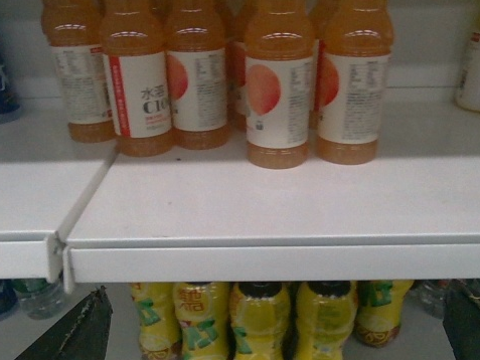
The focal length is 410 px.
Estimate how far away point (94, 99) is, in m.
0.444
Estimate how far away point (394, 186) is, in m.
0.370
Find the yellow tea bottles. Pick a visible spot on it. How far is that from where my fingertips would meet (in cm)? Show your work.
Where the fingertips would meet: pixel (274, 308), depth ≈ 10.0 cm
Yellow tea bottles: pixel (260, 343), depth ≈ 44.3 cm
Ahead = object depth − fingertip depth = 44.3 − 10.0 = 34.3 cm
Right of the fingertips ≈ 1.4 cm
Down from the fingertips ≈ 11.7 cm
Total distance = √(ahead² + right² + down²) = √(34.3² + 1.4² + 11.7²) = 36.3 cm
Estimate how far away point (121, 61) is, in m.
0.387
